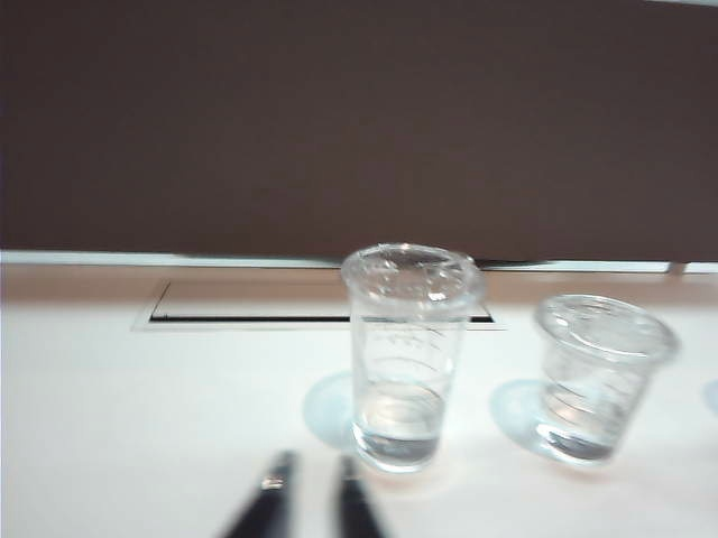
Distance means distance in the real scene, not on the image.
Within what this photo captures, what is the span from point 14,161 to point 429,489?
553 mm

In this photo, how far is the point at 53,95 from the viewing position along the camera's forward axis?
535 millimetres

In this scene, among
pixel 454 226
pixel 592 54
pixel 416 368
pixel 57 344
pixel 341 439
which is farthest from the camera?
pixel 454 226

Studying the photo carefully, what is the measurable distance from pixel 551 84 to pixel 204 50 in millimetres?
377

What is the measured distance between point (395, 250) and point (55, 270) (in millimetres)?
502

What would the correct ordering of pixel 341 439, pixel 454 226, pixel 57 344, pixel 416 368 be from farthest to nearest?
pixel 454 226, pixel 57 344, pixel 341 439, pixel 416 368

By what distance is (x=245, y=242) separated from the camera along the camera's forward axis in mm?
635

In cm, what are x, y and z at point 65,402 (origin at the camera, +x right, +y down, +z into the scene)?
(-25.1, 11.0, 42.3)

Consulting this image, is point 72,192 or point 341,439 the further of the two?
point 72,192

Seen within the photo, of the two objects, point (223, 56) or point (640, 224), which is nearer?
point (223, 56)

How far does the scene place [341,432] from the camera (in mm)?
408

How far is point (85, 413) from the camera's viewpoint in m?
0.413

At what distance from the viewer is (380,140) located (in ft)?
1.924

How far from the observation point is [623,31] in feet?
1.815

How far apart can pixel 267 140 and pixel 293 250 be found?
5.59 inches

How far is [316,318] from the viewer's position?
1.865ft

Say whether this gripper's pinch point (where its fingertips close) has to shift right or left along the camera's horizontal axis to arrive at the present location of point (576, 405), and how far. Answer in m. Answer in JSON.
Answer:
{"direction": "right", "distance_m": 0.160}

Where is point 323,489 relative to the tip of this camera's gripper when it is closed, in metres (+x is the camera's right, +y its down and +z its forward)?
(-0.022, 0.115, 0.261)

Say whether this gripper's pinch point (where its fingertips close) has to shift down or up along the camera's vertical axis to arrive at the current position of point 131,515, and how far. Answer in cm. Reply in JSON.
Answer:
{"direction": "down", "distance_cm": 12.0}

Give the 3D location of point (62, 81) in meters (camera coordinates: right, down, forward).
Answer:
(-0.317, -0.196, 0.528)

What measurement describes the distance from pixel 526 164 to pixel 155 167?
0.435 metres

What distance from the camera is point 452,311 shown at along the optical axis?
12.04 inches

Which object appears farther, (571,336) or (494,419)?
(494,419)

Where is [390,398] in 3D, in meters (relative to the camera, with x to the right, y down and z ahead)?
(0.015, 0.086, 0.342)

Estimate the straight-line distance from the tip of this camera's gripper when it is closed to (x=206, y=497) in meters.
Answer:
0.293

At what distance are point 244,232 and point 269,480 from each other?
0.342m

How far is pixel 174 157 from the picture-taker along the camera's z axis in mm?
576
